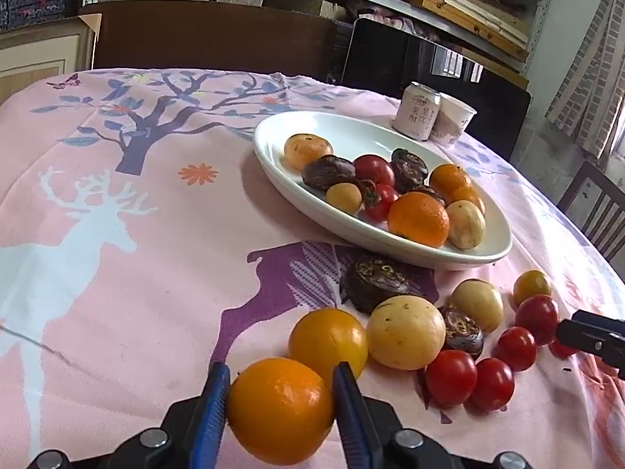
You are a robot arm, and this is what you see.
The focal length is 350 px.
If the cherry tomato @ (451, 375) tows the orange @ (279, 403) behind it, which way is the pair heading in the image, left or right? right
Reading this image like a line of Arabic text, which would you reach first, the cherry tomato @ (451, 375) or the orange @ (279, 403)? the cherry tomato
